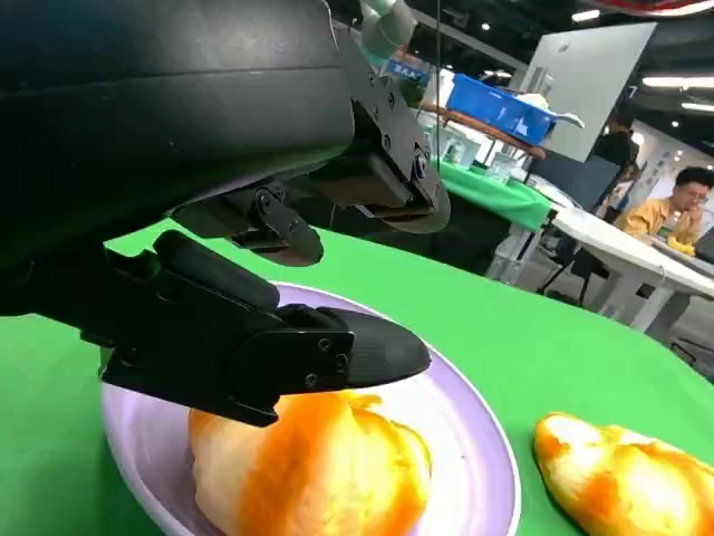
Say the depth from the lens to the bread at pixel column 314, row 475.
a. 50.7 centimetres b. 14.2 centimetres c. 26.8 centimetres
b.
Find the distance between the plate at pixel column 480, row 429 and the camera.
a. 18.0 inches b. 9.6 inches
b.
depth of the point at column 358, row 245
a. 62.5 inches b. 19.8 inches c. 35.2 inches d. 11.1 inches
b.
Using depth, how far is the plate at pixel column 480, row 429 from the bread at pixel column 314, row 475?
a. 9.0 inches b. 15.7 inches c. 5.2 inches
c.
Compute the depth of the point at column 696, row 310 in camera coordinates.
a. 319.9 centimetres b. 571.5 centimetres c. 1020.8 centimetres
a.
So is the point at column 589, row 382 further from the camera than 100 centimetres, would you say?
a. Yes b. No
b.
